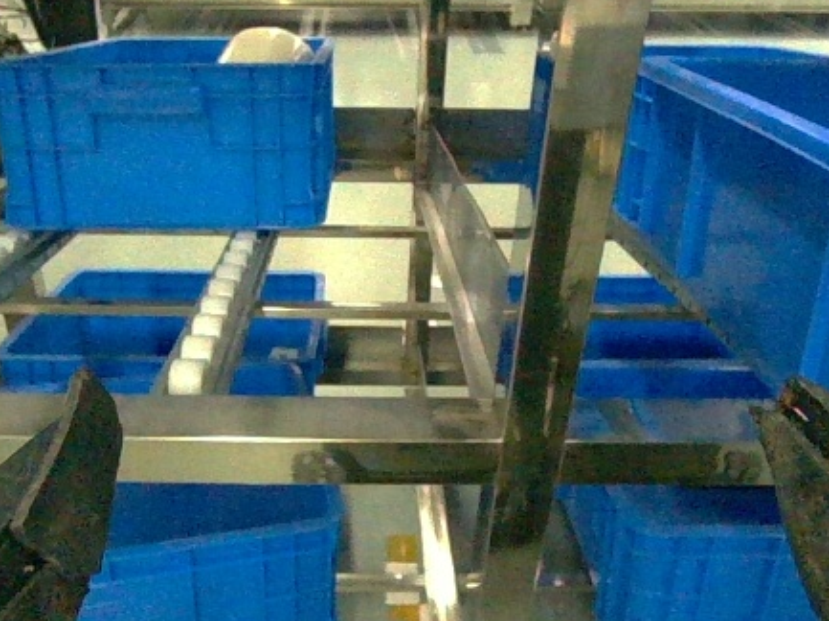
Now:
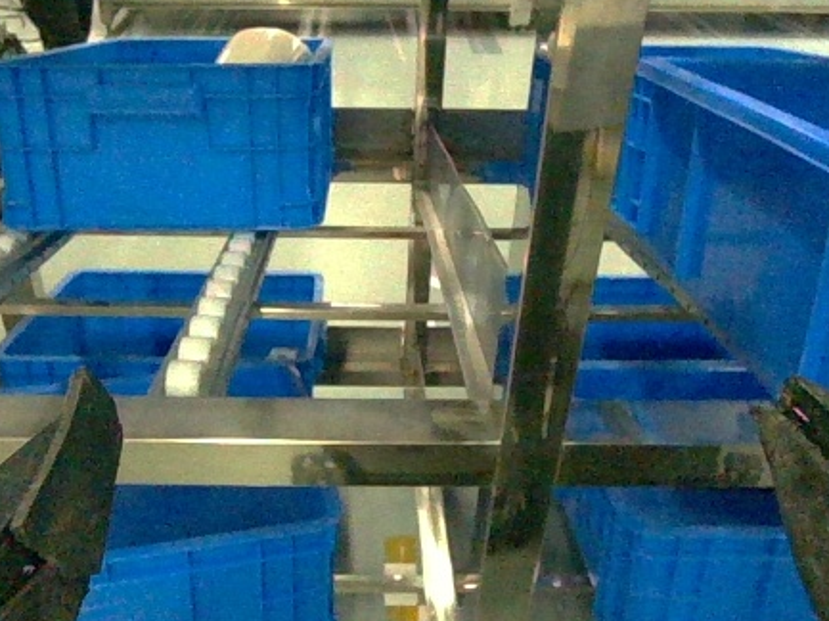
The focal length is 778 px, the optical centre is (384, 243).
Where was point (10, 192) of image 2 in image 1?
[12, 192]
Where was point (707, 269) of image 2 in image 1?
[709, 268]
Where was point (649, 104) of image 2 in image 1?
[651, 103]
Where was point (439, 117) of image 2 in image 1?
[440, 117]
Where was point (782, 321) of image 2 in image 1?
[783, 319]
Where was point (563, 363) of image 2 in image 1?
[565, 361]
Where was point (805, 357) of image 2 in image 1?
[806, 356]
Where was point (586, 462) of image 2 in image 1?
[588, 461]
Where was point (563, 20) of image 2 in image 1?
[565, 19]
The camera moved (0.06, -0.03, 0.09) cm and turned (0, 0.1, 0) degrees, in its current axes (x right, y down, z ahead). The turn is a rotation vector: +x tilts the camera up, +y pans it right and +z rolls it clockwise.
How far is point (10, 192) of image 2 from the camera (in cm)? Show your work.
In image 1: (12, 192)
Lens distortion: small
Corrected for the turn = (12, 192) rotated by (0, -0.1, 0) degrees = (10, 192)
Parallax in x = 10 − 10 = 0 px, too small to triangulate
Estimated depth ≈ 74.8 cm
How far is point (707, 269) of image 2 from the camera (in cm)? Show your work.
In image 1: (709, 268)
Lens distortion: small
Corrected for the turn = (709, 268) rotated by (0, -0.1, 0) degrees = (707, 268)
Parallax in y = 268 − 269 = -1 px, too small to triangulate
Estimated depth ≈ 59.5 cm
